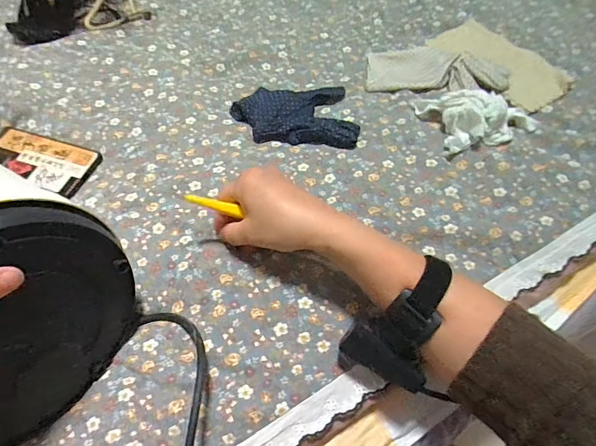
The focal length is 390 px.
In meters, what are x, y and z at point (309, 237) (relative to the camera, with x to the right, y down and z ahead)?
(0.010, 0.012, 0.329)

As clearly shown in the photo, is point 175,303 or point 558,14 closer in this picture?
point 175,303

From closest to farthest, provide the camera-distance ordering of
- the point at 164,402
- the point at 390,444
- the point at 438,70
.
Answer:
1. the point at 164,402
2. the point at 390,444
3. the point at 438,70

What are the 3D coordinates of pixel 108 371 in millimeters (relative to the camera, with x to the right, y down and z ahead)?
(-174, 137, 358)

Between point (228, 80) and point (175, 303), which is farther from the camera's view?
point (228, 80)

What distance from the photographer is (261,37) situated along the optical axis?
619 mm

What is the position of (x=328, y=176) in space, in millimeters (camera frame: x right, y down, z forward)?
(36, -54, 453)

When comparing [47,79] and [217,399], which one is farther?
[47,79]

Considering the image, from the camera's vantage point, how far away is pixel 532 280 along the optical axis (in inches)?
15.52

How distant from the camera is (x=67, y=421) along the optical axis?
333 millimetres

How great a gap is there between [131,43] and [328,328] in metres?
0.538

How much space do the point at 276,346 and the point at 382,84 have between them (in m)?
0.377

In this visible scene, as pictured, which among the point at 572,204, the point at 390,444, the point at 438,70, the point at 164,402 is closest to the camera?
the point at 164,402

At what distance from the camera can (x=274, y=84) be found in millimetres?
563

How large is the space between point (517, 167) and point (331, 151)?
0.690 ft

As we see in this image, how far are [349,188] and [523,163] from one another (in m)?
0.197

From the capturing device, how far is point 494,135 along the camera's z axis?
45.0 centimetres

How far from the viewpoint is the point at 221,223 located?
39.5cm

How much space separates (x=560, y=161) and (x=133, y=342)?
1.595 feet

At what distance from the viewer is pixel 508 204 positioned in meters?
0.421

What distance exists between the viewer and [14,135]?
0.523 m

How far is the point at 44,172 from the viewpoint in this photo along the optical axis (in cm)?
48.2

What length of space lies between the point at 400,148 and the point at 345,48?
0.223 m
